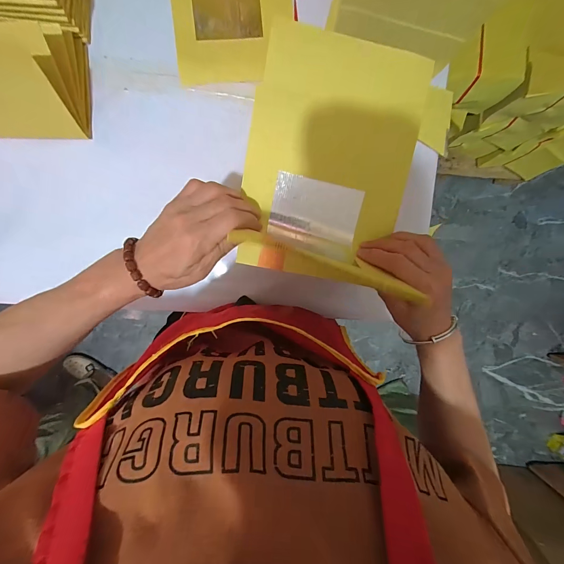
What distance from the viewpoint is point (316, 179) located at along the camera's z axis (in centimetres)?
29.3

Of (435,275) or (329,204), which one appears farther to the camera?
(329,204)

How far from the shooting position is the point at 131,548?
0.12 metres

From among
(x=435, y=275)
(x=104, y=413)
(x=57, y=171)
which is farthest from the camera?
(x=57, y=171)

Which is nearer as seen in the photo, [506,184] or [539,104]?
[539,104]

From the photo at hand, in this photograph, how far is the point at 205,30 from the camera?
1.282 feet

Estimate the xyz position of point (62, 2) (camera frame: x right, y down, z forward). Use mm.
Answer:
(-251, -321, 330)

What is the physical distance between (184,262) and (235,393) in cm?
11.7

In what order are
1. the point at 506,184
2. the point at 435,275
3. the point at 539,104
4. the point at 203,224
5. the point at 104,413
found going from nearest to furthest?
the point at 104,413 → the point at 203,224 → the point at 435,275 → the point at 539,104 → the point at 506,184

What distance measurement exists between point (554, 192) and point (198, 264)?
1.77 m

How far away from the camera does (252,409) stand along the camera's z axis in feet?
0.55

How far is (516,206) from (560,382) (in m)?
0.98

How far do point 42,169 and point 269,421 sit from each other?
18.72 inches

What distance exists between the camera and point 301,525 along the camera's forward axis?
13.3 cm

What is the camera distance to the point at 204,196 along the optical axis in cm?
25.2

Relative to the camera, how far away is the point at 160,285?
0.835ft

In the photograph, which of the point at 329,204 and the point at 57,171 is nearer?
the point at 329,204

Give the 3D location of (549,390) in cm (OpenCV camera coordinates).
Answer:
(142.9, 57.8, 153.7)

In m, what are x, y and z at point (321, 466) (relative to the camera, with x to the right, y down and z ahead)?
(0.021, 0.099, 0.154)

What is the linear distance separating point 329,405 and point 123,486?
116 millimetres

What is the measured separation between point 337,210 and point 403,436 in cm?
20.9

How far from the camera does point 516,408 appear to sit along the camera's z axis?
1530mm

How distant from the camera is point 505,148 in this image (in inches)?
41.69
